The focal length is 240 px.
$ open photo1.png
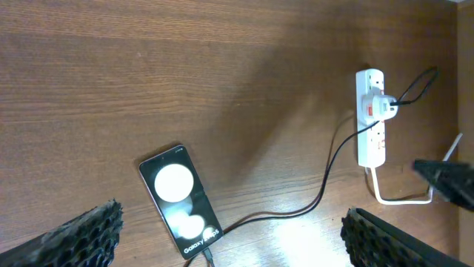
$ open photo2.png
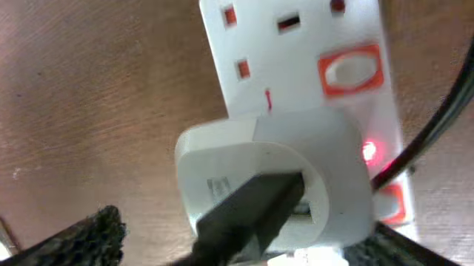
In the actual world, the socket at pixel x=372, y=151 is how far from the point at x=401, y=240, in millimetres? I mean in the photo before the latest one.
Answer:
496
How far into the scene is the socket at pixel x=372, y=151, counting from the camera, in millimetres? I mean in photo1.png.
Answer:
505
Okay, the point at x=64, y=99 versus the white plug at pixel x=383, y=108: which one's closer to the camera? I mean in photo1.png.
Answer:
point at x=64, y=99
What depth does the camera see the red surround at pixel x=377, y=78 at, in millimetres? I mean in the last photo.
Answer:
87
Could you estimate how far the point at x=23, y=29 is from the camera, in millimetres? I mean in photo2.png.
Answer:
200
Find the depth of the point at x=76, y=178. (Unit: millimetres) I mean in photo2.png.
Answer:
219
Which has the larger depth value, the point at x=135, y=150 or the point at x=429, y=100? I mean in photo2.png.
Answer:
point at x=135, y=150
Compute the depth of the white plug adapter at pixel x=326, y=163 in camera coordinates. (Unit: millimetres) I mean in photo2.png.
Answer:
65
